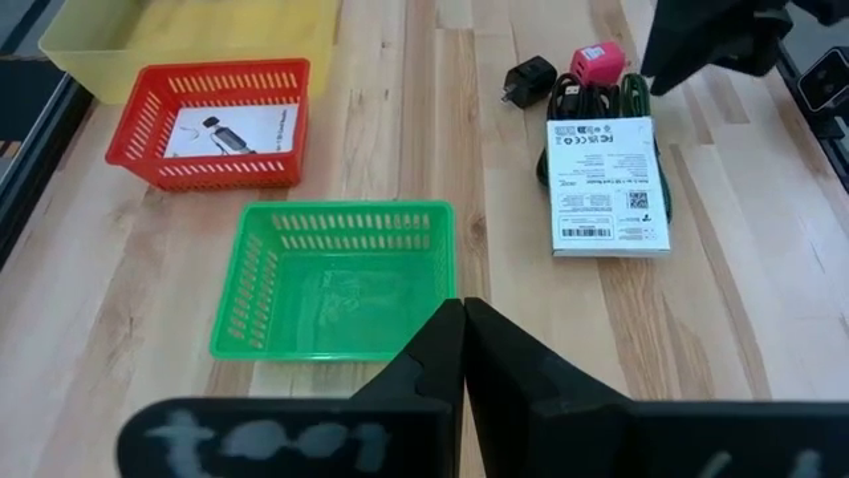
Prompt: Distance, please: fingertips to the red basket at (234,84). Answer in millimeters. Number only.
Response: 376

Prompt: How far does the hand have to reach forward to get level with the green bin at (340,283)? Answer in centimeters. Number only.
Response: 21.2

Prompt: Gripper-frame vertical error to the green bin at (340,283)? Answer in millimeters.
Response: 90 down

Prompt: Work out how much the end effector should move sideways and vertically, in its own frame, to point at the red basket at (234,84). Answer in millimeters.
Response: 189 to the left; 59 up

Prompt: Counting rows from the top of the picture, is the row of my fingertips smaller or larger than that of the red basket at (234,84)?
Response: larger

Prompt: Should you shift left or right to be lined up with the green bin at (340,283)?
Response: left

